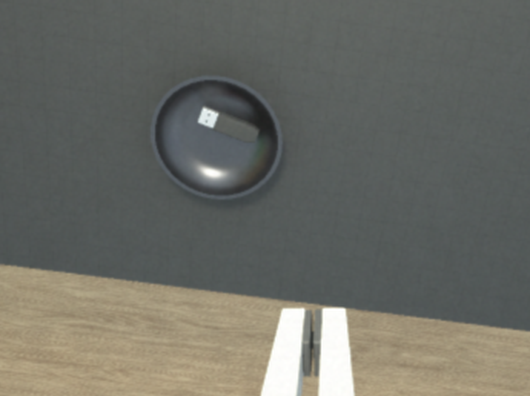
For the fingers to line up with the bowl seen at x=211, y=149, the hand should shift 93 millimeters left.
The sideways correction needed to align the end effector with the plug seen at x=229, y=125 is 75 millimeters left.
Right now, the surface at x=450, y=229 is 321 millimeters from the gripper tips.
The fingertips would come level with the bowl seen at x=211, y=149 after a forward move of 278 millimeters.
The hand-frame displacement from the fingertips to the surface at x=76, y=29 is 185 millimeters left, 42 millimeters up and 282 millimeters forward.
